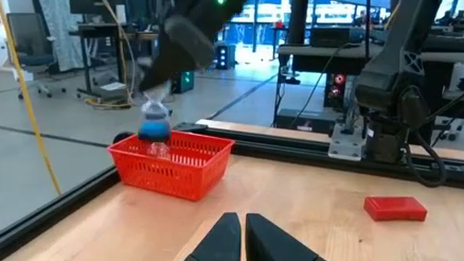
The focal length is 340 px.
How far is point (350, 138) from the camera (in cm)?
61.5
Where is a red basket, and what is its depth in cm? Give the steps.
Location: (185, 175)
Edges: (112, 153), (223, 172)
Size in pixels = √((223 − 112)² + (172 − 153)²) = 113 px
Actual size ≈ 15.9 cm
Depth = focal length × actual size ÷ size in pixels = 340 × 15.9 ÷ 113 = 47.8 cm
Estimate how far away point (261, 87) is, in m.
4.396
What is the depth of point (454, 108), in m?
0.792
